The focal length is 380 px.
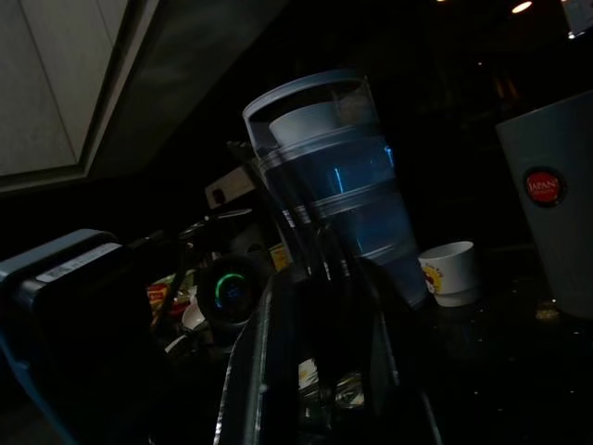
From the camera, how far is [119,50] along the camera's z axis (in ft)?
2.232

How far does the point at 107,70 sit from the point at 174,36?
6.99 inches

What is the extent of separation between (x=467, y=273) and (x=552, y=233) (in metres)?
0.148

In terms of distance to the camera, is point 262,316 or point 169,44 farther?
point 169,44

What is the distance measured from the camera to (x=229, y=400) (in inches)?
2.44

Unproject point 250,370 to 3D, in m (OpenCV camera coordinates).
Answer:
(-0.008, 0.028, 0.064)

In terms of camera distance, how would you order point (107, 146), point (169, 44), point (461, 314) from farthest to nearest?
point (107, 146) → point (169, 44) → point (461, 314)

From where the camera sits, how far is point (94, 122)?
0.937 metres

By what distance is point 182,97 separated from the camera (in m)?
0.942

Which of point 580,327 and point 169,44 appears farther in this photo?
point 169,44

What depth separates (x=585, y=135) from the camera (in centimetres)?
36.3

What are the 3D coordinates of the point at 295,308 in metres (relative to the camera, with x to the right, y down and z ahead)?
(0.000, 0.020, 0.076)

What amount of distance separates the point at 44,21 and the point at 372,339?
1.210 metres

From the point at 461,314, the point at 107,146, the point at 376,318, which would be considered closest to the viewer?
the point at 376,318

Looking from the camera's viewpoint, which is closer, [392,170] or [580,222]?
[580,222]

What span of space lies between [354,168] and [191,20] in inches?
14.97

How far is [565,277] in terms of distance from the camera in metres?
0.419

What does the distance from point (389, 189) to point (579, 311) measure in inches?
11.62

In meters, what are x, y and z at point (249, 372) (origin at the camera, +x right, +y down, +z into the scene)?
(-0.008, 0.028, 0.064)

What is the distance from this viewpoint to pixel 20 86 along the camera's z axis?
3.537 ft

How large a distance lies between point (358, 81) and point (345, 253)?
55.8 centimetres

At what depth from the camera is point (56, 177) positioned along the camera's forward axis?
3.781ft

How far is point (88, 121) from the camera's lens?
0.931 m
